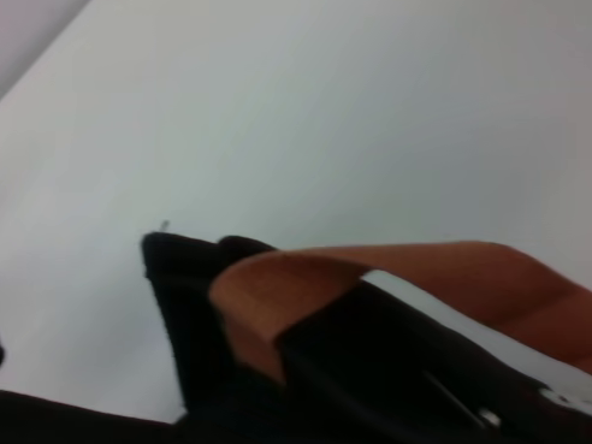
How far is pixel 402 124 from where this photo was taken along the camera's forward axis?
45.4 centimetres

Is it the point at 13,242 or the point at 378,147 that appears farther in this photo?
the point at 13,242

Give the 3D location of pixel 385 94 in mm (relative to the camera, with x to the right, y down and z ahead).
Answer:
(58, -83, 473)

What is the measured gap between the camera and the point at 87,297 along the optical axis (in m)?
0.514

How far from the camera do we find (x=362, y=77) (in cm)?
49.0

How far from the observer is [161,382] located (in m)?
0.447

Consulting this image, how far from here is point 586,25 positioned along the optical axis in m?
0.425

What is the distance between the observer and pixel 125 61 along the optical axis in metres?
0.633

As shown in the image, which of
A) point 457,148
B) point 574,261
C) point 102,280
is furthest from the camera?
point 102,280

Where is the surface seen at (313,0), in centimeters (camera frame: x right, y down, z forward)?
(1.3, -16.7, 55.4)

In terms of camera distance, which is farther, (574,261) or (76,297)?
(76,297)

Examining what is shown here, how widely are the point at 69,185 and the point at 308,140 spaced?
0.216 m

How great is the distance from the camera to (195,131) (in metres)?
0.545

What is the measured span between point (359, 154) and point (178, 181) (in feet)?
0.469

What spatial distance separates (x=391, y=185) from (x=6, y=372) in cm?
30.2

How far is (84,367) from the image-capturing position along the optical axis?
0.484m

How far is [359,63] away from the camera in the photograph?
0.498 m

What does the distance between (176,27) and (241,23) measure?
0.236 ft

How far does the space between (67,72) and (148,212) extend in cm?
21.7

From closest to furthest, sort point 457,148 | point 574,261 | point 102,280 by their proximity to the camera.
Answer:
point 574,261 < point 457,148 < point 102,280

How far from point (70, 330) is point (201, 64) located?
0.229m

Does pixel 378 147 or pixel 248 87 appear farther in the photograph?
pixel 248 87

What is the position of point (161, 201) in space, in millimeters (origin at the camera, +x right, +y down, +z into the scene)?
(-97, -15, 525)
